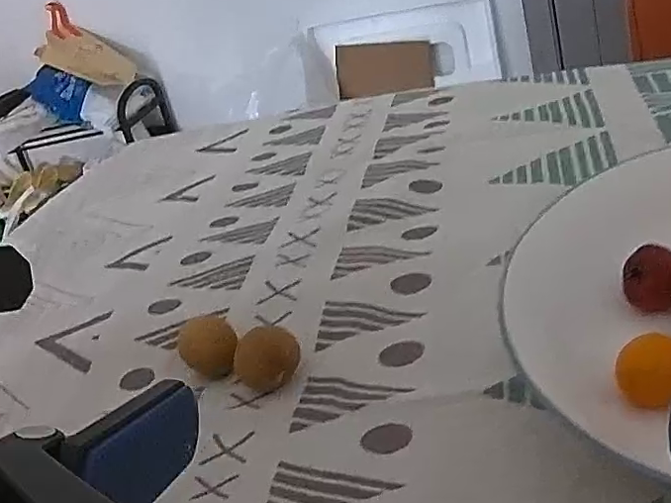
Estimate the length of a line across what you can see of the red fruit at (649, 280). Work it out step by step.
Actual size ≈ 2.5 cm
Endpoints: (635, 307), (667, 250)
Size in the image = √((667 - 635)² + (307 - 250)²) = 65 px
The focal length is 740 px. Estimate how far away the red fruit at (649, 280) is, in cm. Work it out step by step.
Distance from the camera = focal length × actual size / size in the image = 740 × 2.5 / 65 = 28.5 cm
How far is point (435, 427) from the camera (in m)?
0.253
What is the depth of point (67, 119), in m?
1.770
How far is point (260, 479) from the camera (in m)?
0.247
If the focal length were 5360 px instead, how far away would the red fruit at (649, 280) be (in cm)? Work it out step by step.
Distance from the camera = focal length × actual size / size in the image = 5360 × 2.5 / 65 = 206.2 cm
